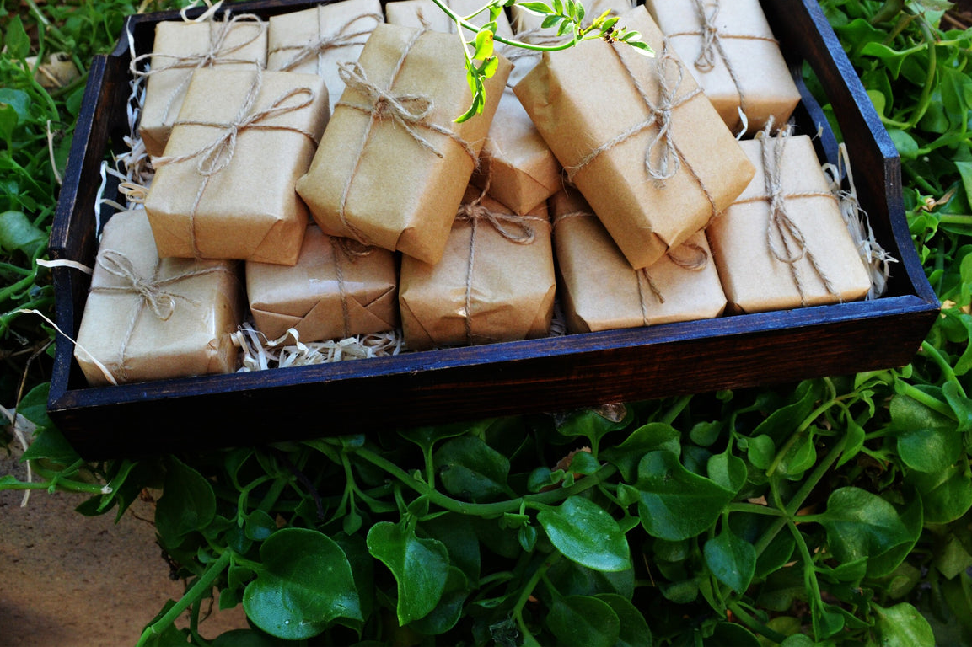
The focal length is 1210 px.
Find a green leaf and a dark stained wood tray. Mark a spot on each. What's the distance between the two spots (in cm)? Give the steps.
Green leaf: at (302, 585), depth ≈ 56.1 cm
Dark stained wood tray: at (505, 361), depth ≈ 56.6 cm
Gap in the image plane ≈ 14.0 cm
Depth gap = 56.6 - 56.1 = 0.5 cm
Total distance = sqrt(gap in the image plane^2 + depth gap^2) = sqrt(14.0^2 + 0.5^2) = 14.0 cm
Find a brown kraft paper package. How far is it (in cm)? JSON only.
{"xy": [635, 138], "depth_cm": 58.0}
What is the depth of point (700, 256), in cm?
59.5
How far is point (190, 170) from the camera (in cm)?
59.1
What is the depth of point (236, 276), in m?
0.611
